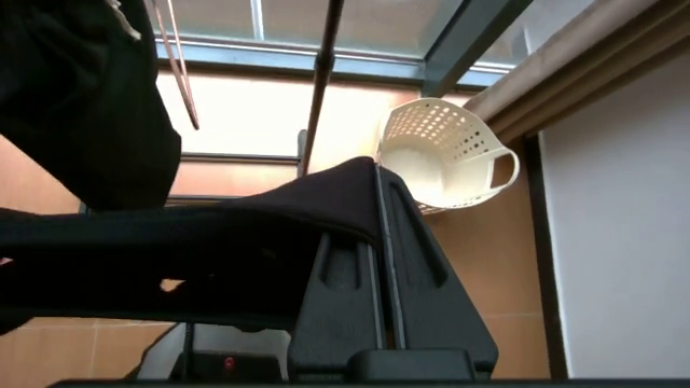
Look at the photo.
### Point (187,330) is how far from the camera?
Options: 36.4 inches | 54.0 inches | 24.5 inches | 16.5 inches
36.4 inches

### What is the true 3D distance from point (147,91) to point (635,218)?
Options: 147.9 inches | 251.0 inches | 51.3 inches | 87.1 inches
51.3 inches

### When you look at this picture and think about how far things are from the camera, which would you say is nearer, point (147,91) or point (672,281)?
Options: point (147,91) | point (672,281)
point (147,91)

